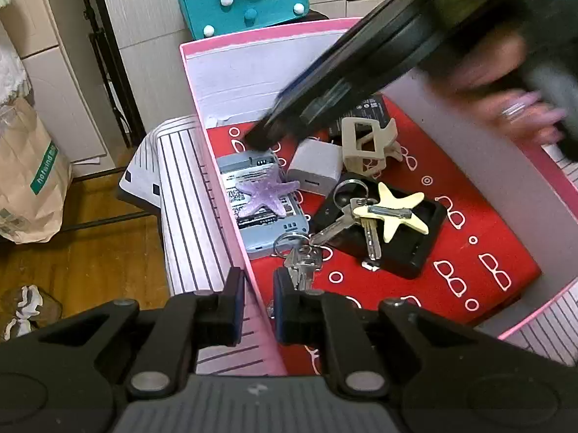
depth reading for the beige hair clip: 31.1cm.
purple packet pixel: Not in view.
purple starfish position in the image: (267, 194)
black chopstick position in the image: No black chopstick visible.
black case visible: Yep.
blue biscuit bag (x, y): Blue biscuit bag not visible.
